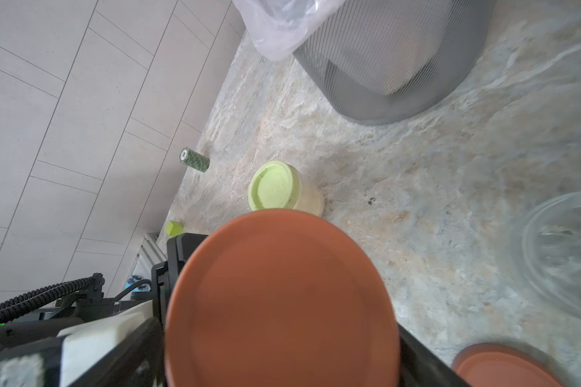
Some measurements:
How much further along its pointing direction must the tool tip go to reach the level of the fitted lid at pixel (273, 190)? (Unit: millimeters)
229
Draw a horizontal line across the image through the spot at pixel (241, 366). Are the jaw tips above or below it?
above
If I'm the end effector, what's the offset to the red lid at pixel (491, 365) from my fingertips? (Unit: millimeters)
right by 221, down by 144 and forward by 67
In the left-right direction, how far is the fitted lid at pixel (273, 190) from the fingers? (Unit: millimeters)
right by 7
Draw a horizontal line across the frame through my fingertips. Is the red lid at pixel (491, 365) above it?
no
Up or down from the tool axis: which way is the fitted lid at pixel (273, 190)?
down
